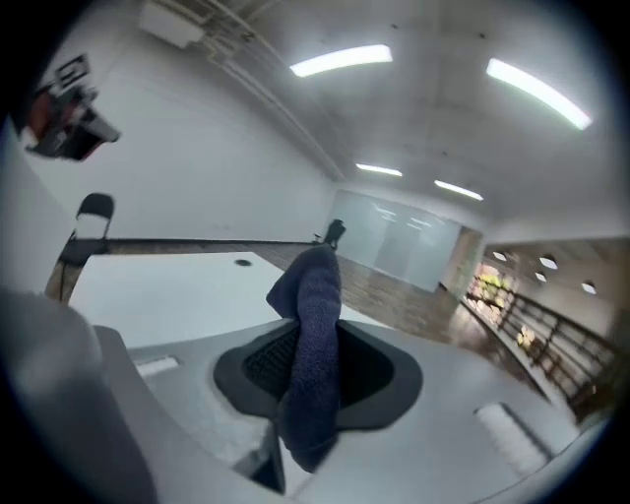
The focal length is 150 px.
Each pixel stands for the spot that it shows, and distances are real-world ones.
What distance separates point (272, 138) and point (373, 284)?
12.238 ft

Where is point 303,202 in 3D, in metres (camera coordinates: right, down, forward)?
(-0.457, -1.373, 4.162)

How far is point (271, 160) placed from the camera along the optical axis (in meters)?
2.788

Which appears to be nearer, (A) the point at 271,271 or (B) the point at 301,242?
(A) the point at 271,271

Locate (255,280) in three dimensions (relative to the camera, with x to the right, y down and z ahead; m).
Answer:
(-0.193, 0.091, 0.423)

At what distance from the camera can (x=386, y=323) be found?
5.486ft

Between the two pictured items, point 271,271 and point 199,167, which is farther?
point 199,167

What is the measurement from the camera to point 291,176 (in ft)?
11.239

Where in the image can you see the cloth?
(312,335)

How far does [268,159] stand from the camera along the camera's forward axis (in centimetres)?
272.9

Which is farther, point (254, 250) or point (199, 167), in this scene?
point (254, 250)

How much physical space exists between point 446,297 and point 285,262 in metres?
4.543

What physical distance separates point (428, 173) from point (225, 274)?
5.365 meters

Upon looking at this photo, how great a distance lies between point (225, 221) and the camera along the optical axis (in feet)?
8.377

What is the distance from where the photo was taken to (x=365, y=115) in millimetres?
2530

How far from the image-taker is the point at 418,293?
3.188 meters

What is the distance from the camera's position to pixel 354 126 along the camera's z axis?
302.5 centimetres

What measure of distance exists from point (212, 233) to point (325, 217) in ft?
12.439
